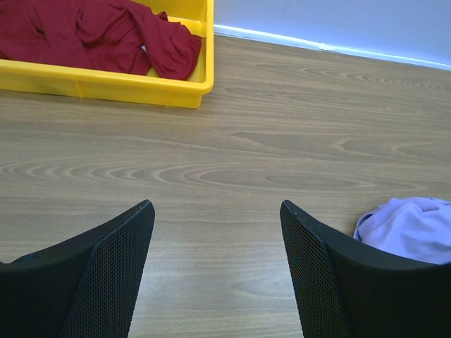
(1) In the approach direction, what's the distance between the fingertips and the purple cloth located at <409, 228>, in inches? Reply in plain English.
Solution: Along the gripper's pointing direction, the purple cloth located at <409, 228> lies ahead of the fingertips by 3.4 in.
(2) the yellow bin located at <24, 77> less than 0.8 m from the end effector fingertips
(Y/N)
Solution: Y
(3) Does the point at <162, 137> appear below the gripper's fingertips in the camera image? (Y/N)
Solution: N.
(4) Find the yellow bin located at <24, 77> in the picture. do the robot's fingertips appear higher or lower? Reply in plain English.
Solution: In the picture, the robot's fingertips appear lower than the yellow bin located at <24, 77>.
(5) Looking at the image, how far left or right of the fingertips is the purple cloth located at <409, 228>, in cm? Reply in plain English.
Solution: The TCP must translate sideways to align with the purple cloth located at <409, 228>, by 23.9 cm to the right.
